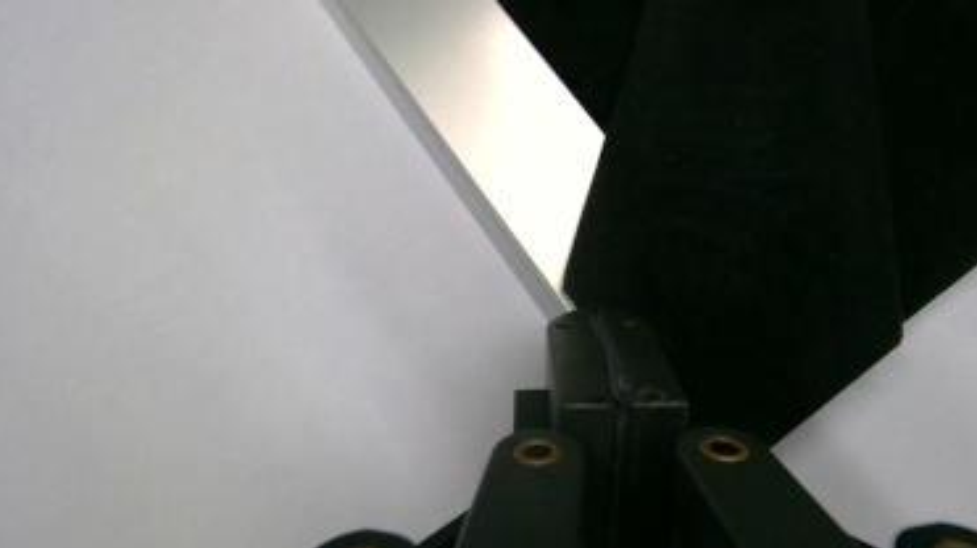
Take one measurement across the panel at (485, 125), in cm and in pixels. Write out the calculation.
True size ≈ 3.3 cm
Edge pixels: (437, 160), (553, 78)
Size in pixels = sqrt((553 - 437)^2 + (160 - 78)^2) = 142 px
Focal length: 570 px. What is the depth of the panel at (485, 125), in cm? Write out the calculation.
Distance = focal length * true size / size in pixels = 570 * 3.3 / 142 = 13.2 cm
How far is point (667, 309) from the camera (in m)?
0.114
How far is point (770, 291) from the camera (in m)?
0.118
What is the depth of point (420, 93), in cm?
12.8
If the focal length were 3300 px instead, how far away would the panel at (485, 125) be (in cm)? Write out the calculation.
Distance = focal length * true size / size in pixels = 3300 * 3.3 / 142 = 76.7 cm
